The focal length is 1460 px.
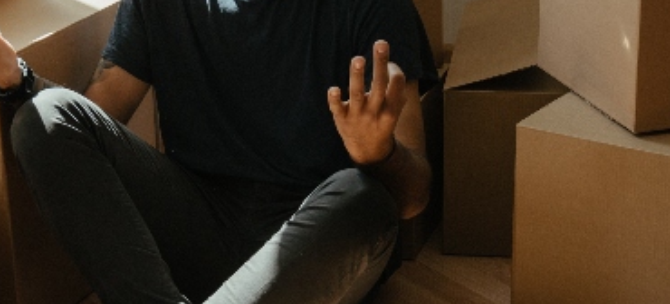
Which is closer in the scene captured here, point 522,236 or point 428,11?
point 522,236

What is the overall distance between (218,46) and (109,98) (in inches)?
7.2

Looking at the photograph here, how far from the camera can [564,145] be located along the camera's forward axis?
2023mm

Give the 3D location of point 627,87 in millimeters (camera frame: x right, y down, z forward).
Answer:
(401, -88, 1983)

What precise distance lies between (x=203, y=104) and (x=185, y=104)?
3 cm

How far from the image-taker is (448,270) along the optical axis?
8.04ft

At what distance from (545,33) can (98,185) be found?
28.7 inches

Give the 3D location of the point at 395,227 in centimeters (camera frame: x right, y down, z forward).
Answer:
(8, 10, 199)

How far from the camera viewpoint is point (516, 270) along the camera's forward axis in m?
2.14

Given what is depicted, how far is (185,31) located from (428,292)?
59cm

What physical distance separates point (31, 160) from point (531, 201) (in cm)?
70

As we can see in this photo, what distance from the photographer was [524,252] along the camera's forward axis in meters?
2.12

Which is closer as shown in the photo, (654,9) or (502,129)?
(654,9)

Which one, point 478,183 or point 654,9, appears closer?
point 654,9

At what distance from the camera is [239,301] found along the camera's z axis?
73.0 inches

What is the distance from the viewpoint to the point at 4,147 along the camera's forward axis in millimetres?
2102

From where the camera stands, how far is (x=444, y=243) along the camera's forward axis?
8.22ft

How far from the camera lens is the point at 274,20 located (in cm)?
211

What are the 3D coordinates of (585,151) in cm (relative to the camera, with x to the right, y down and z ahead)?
(35, 0, 201)

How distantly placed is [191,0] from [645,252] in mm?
753

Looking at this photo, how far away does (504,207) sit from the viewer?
96.7 inches
